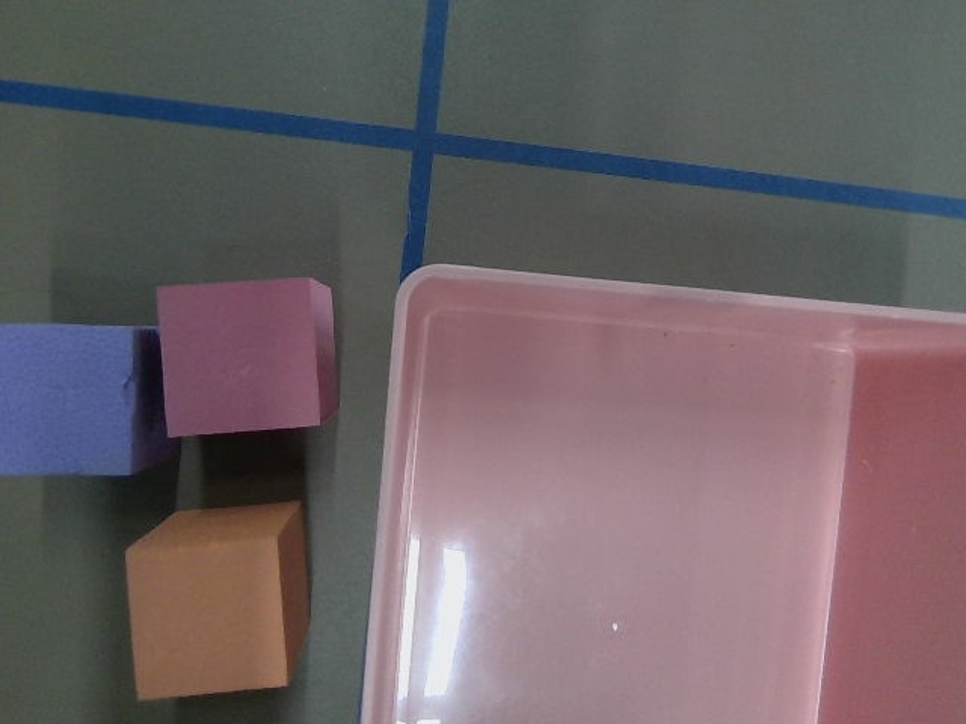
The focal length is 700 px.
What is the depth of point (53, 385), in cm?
27.0
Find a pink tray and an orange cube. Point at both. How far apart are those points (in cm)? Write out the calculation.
Pink tray: pixel (675, 506), depth ≈ 35.3 cm
Orange cube: pixel (219, 573), depth ≈ 28.1 cm
Gap across the image ≈ 20.4 cm
Depth gap = 35.3 - 28.1 = 7.2 cm
Distance = sqrt(gap across the image^2 + depth gap^2) = sqrt(20.4^2 + 7.2^2) = 21.6 cm
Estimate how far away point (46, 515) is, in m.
0.329
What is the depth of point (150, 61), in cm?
32.4
